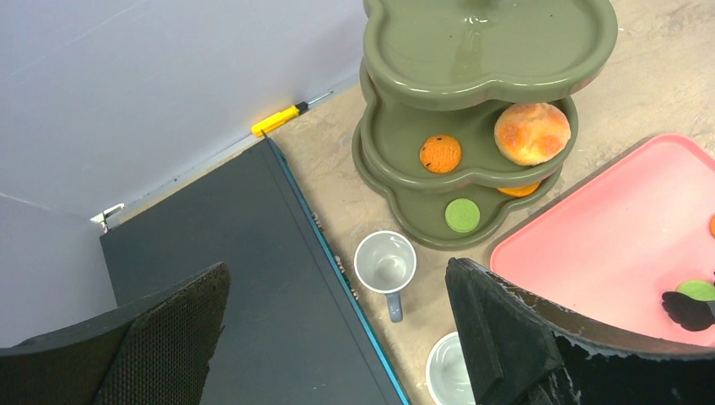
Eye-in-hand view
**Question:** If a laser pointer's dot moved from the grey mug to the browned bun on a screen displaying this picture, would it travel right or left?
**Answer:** right

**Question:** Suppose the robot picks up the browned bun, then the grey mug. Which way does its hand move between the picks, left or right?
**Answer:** left

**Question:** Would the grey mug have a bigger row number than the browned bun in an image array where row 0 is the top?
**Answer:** yes

